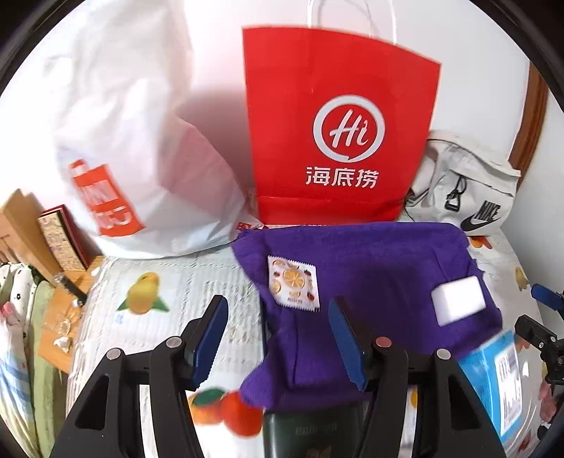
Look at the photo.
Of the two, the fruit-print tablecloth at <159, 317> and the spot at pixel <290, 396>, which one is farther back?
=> the fruit-print tablecloth at <159, 317>
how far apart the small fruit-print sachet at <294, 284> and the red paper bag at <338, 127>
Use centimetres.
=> approx. 18.5 centimeters
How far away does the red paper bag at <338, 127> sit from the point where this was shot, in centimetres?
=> approx. 20.8 centimeters
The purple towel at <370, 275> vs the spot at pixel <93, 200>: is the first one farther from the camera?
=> yes
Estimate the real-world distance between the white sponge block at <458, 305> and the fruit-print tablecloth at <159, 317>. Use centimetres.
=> approx. 37.4 centimeters
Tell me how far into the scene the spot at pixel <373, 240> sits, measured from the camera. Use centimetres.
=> approx. 28.7 centimeters
